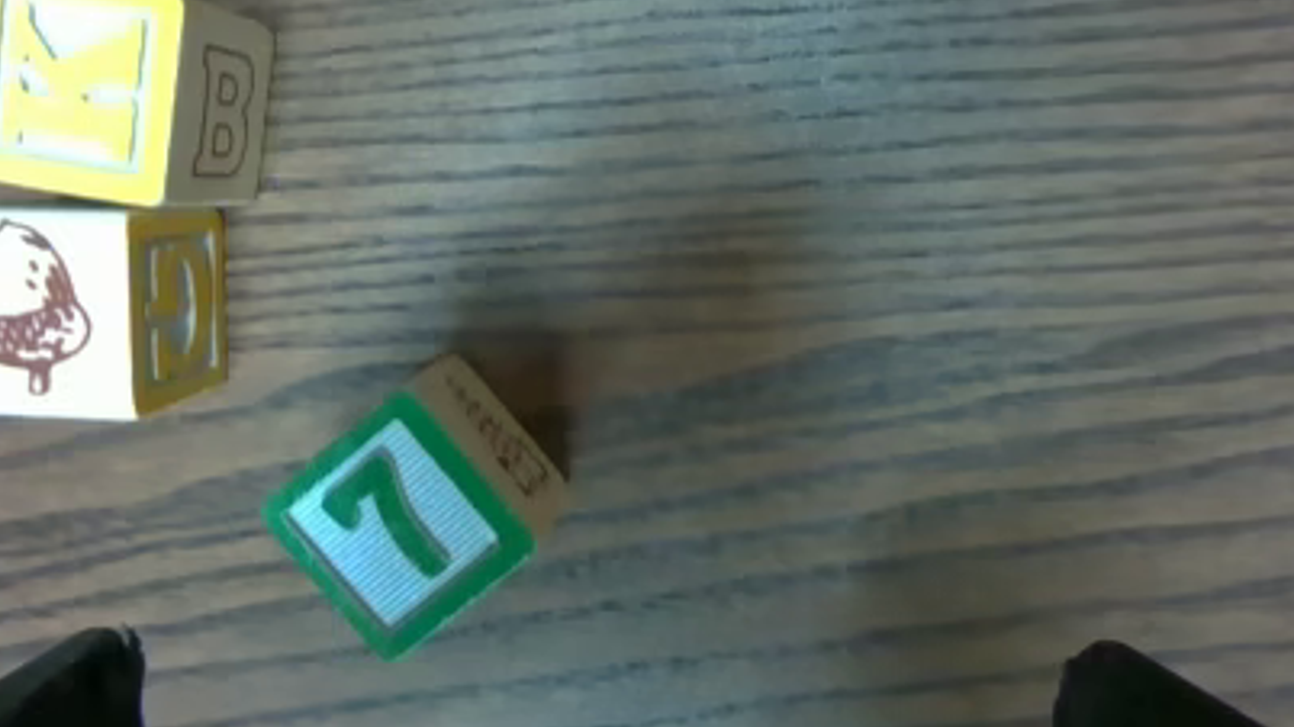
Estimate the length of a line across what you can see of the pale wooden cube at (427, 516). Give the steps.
True size ≈ 2.8 cm
Opposite edges: (355, 429), (487, 588)
Size in the image = √((487 - 355)² + (588 - 429)²) = 207 px
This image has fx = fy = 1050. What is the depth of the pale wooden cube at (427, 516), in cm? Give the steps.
Distance = focal length · true size / size in the image = 1050 · 2.8 / 207 = 14.2 cm
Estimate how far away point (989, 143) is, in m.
0.16
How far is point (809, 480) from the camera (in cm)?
17.0
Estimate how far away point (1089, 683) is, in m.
0.09
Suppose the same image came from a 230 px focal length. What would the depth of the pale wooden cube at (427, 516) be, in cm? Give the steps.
Distance = focal length · true size / size in the image = 230 · 2.8 / 207 = 3.1 cm
